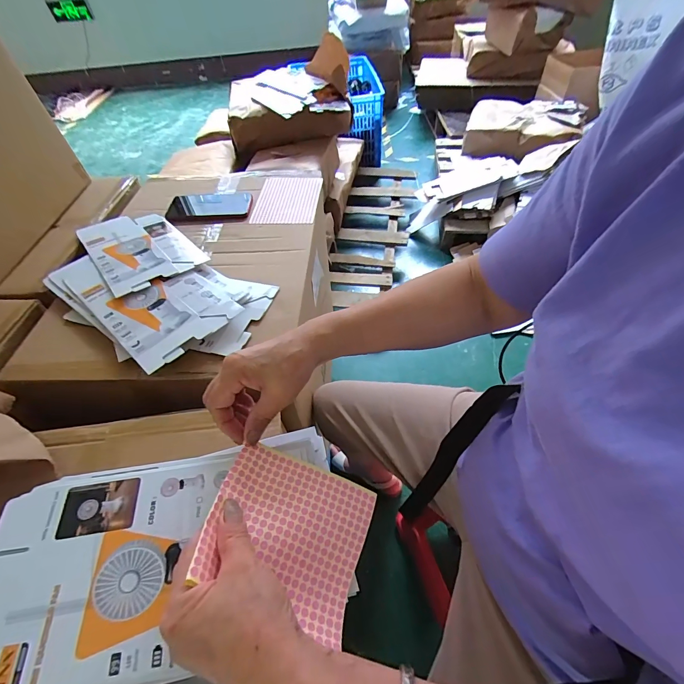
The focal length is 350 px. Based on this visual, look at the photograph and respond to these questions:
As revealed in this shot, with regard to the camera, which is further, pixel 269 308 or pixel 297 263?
pixel 297 263

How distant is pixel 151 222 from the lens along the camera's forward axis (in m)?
0.69

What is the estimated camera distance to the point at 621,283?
0.19 m

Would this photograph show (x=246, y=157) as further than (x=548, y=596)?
Yes

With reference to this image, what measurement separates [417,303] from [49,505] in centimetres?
38.1

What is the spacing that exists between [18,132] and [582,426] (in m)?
1.05

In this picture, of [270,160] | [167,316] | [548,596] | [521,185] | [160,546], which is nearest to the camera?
[548,596]

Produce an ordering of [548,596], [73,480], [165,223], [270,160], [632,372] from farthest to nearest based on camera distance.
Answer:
1. [270,160]
2. [165,223]
3. [73,480]
4. [548,596]
5. [632,372]

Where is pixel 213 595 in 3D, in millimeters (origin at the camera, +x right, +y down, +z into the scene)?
(-78, 154, 213)

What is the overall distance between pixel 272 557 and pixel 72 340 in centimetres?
44.8

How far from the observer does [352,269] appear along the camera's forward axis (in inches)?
58.29

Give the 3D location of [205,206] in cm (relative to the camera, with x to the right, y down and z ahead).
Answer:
(-28.9, -28.7, 74.3)

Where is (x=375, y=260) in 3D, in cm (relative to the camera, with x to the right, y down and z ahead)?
(13.9, -33.3, 144.5)

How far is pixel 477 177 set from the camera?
1.63 meters

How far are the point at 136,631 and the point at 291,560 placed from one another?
120 mm

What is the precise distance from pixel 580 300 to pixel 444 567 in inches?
35.98

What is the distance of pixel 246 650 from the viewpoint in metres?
0.19

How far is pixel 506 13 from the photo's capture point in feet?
6.66

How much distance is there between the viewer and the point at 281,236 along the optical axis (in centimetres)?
65.2

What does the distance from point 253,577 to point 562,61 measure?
2.89 meters

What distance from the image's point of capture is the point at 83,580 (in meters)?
0.28

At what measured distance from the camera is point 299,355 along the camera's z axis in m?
0.31

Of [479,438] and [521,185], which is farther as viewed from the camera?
[521,185]
